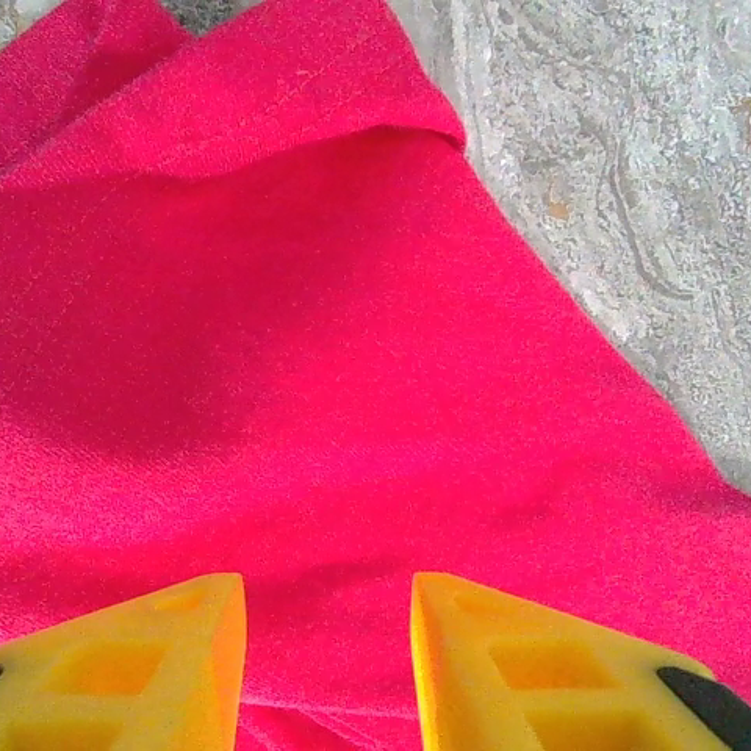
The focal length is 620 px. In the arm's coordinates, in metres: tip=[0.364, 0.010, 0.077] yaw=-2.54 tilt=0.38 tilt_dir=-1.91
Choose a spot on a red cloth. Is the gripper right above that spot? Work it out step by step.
Red cloth: at (174, 309)
Spot straight below the gripper: (277, 514)
Error right in the picture ≈ -0.018 m
Error up in the picture ≈ 0.043 m
Picture right, in the arm's axes = (cos(yaw), sin(yaw)) = (cos(-2.54), sin(-2.54)) = (-0.824, -0.566)
Picture up, in the arm's axes = (-sin(yaw), cos(yaw)) = (0.566, -0.824)
Move = error right * picture right + error up * picture up = -0.018 * (-0.824, -0.566) + 0.043 * (0.566, -0.824) = (0.039, -0.025) m
Goal = tip + move = (0.364, 0.010) + (0.039, -0.025) = (0.403, -0.015) m
Length of the move = sqrt(0.039^2 + (-0.025)^2) = 0.046 m
Lined up (within 0.02 m)? 0.046 >= 0.02, so no
